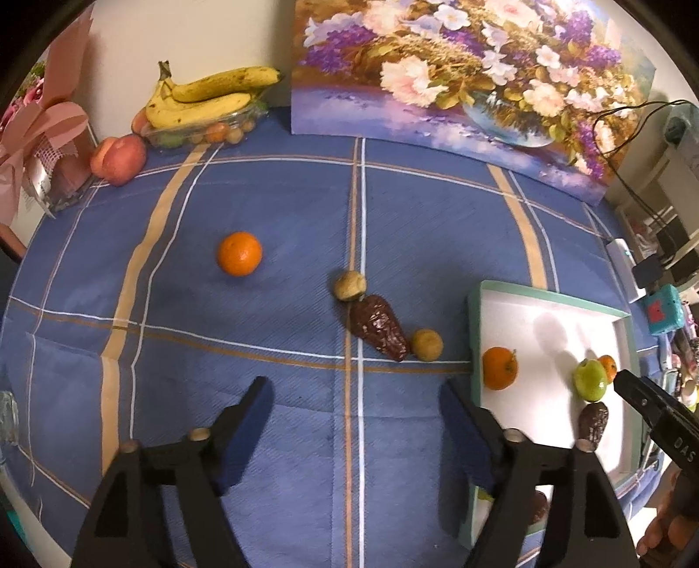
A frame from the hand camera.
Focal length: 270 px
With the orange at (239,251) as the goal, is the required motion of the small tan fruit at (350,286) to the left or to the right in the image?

left

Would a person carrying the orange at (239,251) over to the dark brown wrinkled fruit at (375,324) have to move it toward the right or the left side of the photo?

right

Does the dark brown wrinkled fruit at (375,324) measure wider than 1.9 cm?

yes

